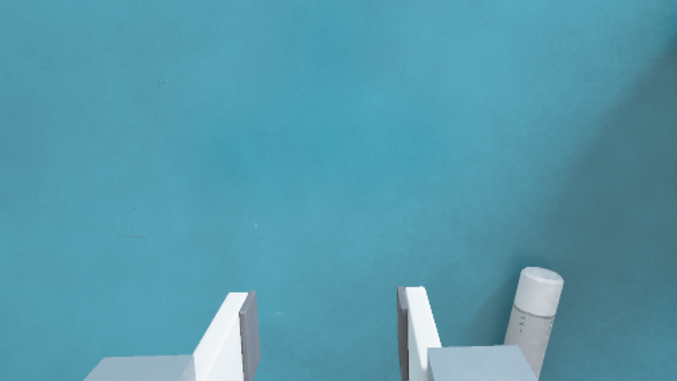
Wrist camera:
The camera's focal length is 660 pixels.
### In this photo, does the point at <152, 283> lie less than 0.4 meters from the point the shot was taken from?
Yep.

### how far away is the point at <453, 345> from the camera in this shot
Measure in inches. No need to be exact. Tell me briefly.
The point at <453, 345> has a depth from the camera of 9 inches.

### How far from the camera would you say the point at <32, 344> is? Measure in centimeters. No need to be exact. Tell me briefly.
From the lens, the point at <32, 344> is about 23 centimeters away.

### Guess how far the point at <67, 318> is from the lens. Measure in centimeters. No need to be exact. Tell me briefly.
The point at <67, 318> sits 23 centimeters from the camera.

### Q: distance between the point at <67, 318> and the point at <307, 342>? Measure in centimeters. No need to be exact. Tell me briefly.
Taking depth into account, the point at <67, 318> and the point at <307, 342> are 8 centimeters apart.

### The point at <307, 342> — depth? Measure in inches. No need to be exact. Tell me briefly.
The depth of the point at <307, 342> is 9 inches.

